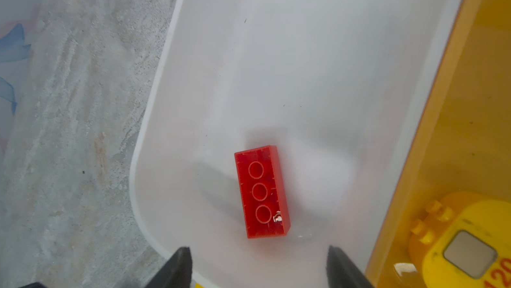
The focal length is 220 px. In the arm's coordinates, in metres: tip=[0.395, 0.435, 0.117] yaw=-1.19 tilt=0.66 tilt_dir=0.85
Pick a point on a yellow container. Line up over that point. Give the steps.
Yellow container: pixel (500, 141)
Going straight down, the gripper lands at: (295, 212)
Error right in the image ≈ 0.134 m
Error up in the image ≈ 0.051 m
Image right, in the arm's axes = (cos(yaw), sin(yaw)) = (cos(-1.19), sin(-1.19)) = (0.372, -0.928)
Image up, in the arm's axes = (-sin(yaw), cos(yaw)) = (0.928, 0.372)
Move = error right × image right + error up × image up = 0.134 × (0.372, -0.928) + 0.051 × (0.928, 0.372) = (0.097, -0.105) m
New position = tip + move = (0.395, 0.435) + (0.097, -0.105) = (0.492, 0.330) m
Length of the move = √(0.097² + (-0.105)²) = 0.143 m
Lined up to begin with (within 0.02 m)? 0.143 ≥ 0.02, so no
